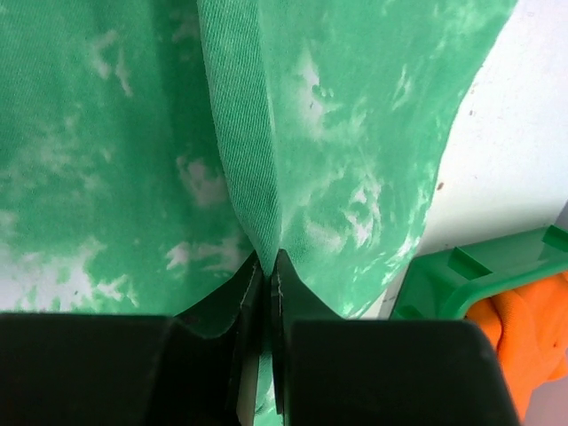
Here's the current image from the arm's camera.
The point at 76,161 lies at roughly 14.4 centimetres from the camera.
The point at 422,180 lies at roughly 24.6 centimetres from the camera.
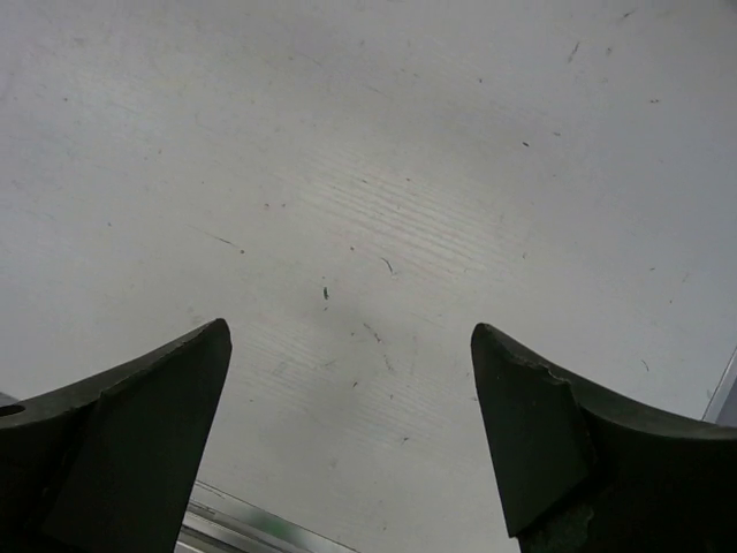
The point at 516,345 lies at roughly 12.4 centimetres from the camera.
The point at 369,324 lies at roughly 30.1 centimetres from the camera.
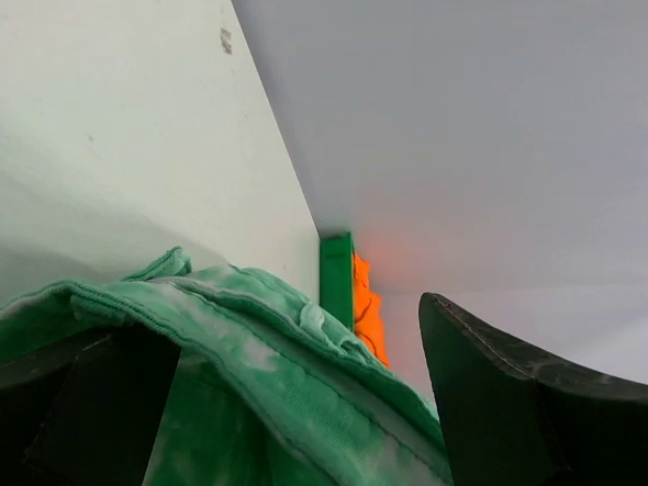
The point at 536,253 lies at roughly 90.7 centimetres from the camera.
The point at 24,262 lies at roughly 15.0 centimetres from the camera.
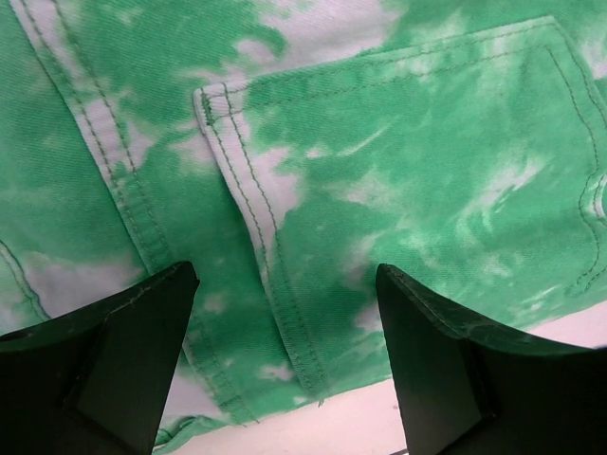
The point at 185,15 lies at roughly 10.6 centimetres from the camera.
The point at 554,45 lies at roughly 13.1 centimetres from the camera.
